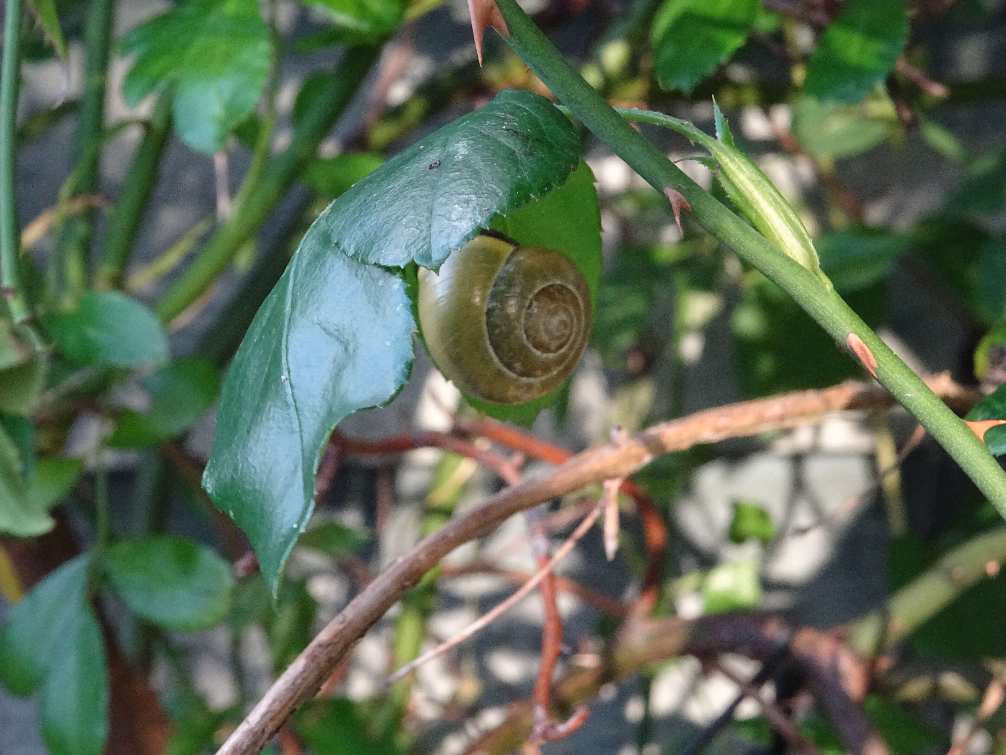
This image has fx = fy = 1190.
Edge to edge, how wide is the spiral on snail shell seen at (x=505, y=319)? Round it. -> approx. 0.02 m
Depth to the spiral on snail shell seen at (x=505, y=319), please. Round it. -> approx. 0.15 m
